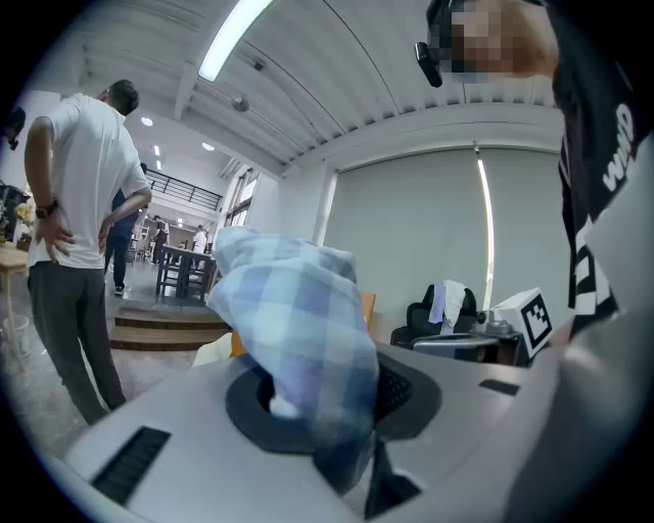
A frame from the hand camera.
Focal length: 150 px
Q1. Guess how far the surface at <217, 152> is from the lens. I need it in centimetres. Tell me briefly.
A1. The camera is separated from the surface at <217, 152> by 413.1 centimetres.

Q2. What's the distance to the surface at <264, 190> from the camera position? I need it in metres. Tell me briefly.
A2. The range from the camera to the surface at <264, 190> is 2.780 metres.

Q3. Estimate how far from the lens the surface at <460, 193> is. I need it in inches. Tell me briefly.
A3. Along the camera's viewing axis, the surface at <460, 193> is 42.5 inches out.

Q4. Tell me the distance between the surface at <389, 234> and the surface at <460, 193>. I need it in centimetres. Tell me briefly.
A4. The distance separating the surface at <389, 234> and the surface at <460, 193> is roughly 77.5 centimetres.

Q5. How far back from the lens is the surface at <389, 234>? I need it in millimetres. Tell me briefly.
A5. Along the camera's viewing axis, the surface at <389, 234> is 1422 millimetres out.

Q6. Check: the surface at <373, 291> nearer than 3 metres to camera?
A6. yes

